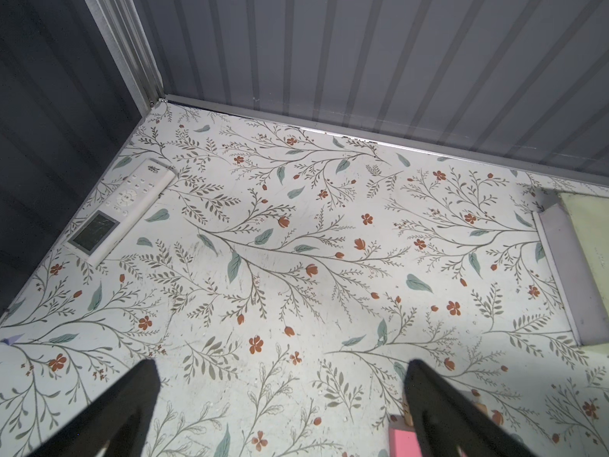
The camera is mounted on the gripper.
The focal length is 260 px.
How far is it from the fingertips to the white remote?
(A) 15.8 cm
(B) 33.5 cm
(C) 70.8 cm
(D) 149.7 cm
(B)

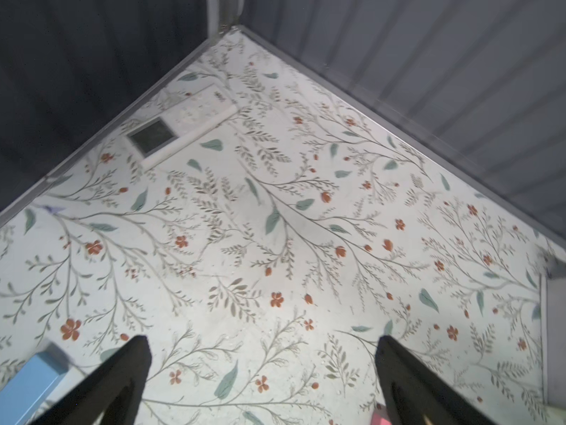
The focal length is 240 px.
How far is it from the fingertips to the blue block?
(A) 41.9 cm
(B) 127.7 cm
(C) 24.0 cm
(D) 73.2 cm
(C)

